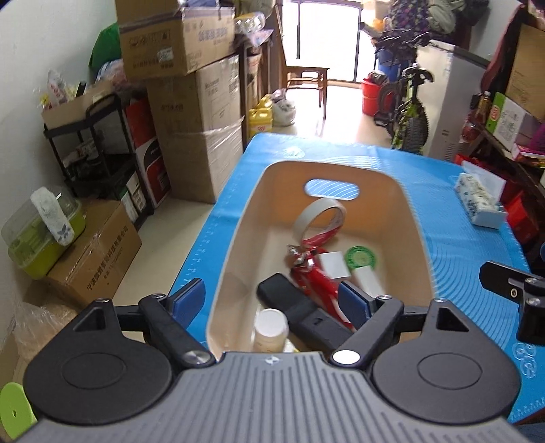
please estimate depth for the white-capped bottle at [270, 327]
A: 39 centimeters B: 24 centimeters
B: 24 centimeters

Tell me if the green tin at [360, 256] is farther away than the bin at [238, 238].
A: Yes B: No
A: Yes

For this image, determine the depth of the black block at [290, 300].
A: 129 centimeters B: 14 centimeters C: 30 centimeters D: 62 centimeters
C: 30 centimeters

Is pixel [270, 40] less than 240 centimeters from the camera?
A: No B: Yes
B: Yes

If I'm looking through this camera, how far away is pixel [333, 103]?
A: 226 centimeters B: 116 centimeters
A: 226 centimeters

Pixel [459, 56] is less than 50 centimeters from camera, true?
A: No B: Yes
A: No

